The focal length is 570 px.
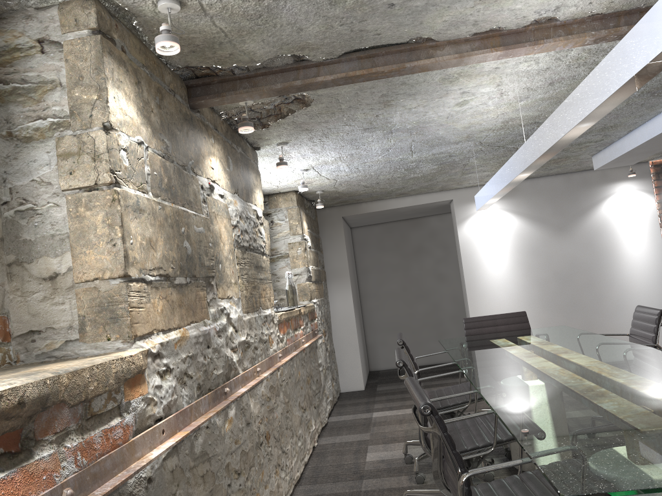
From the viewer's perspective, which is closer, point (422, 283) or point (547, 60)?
point (547, 60)

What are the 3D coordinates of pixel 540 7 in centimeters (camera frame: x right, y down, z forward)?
(81, -93, 220)

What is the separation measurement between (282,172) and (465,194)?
2.78m

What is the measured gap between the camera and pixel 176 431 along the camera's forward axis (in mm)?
1796

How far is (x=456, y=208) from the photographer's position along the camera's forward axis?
6.57 meters

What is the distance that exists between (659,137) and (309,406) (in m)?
3.37

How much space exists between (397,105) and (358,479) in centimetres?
226

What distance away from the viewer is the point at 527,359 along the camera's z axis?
9.39ft

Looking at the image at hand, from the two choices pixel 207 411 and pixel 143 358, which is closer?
pixel 143 358

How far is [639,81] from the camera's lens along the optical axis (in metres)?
1.55

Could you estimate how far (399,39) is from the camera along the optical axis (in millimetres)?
2333

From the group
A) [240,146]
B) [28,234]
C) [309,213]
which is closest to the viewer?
[28,234]

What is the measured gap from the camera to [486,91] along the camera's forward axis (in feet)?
10.3

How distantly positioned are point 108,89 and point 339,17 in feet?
2.83

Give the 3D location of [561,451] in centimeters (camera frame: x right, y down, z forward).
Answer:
(57, 50, 141)

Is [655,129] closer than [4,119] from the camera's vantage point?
No

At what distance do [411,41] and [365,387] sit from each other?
5002mm

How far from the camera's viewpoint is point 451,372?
298cm

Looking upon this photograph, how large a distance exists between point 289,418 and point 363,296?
14.6ft

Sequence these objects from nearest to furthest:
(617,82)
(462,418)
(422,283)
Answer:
(617,82)
(462,418)
(422,283)

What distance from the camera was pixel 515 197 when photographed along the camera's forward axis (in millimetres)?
6502

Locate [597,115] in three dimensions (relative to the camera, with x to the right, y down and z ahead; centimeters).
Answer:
(87, -43, 187)

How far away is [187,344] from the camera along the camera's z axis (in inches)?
81.0
